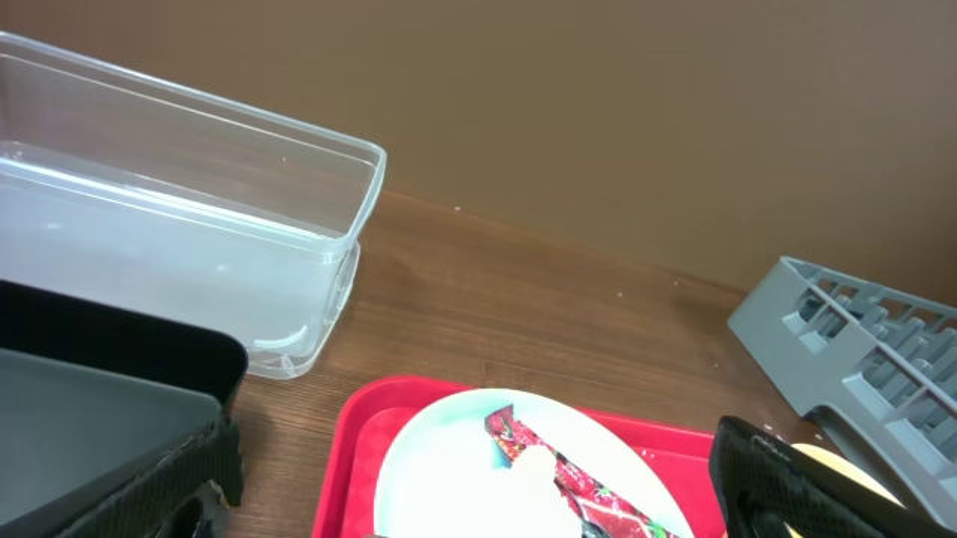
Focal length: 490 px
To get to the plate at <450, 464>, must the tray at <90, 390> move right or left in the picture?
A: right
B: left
A: right

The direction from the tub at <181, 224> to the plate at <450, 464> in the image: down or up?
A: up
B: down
B: down

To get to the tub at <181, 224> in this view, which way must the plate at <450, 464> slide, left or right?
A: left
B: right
A: left

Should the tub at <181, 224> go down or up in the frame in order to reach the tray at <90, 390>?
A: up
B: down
B: down

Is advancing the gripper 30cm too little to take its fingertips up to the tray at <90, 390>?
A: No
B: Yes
A: No

